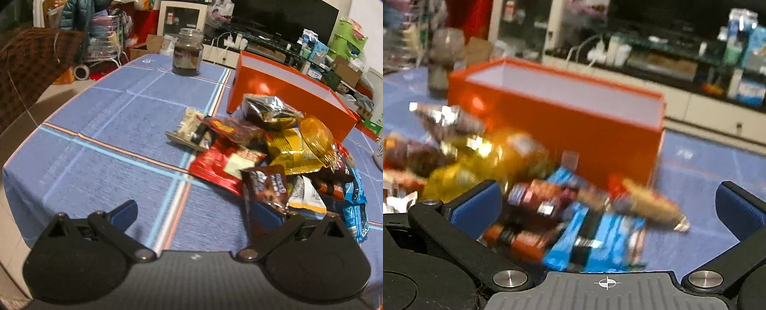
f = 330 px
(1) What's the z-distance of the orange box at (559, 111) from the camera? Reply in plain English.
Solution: Along the camera's viewing axis, the orange box at (559, 111) is 38.1 centimetres out.
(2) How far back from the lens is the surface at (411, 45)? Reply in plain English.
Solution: The distance from the camera to the surface at (411, 45) is 141.4 centimetres.
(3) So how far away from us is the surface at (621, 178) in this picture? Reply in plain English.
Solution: Seen from the camera, the surface at (621, 178) lies at a depth of 39.2 centimetres.
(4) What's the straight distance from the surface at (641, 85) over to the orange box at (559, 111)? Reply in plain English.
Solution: The real-world distance between the surface at (641, 85) and the orange box at (559, 111) is approximately 130.9 centimetres.
